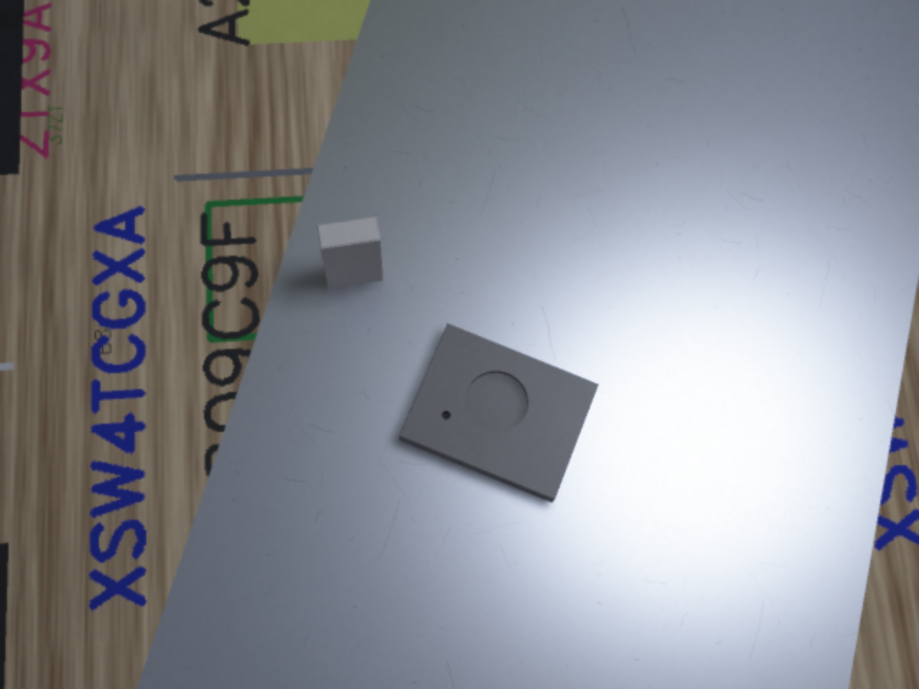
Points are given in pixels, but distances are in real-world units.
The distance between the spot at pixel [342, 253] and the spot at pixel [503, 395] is 4.4 inches.
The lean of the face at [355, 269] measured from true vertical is 0 degrees.
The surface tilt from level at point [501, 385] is 0 degrees.
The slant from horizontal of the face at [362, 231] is 0 degrees.
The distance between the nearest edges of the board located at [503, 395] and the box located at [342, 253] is 1.7 inches.
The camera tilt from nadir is 16 degrees.
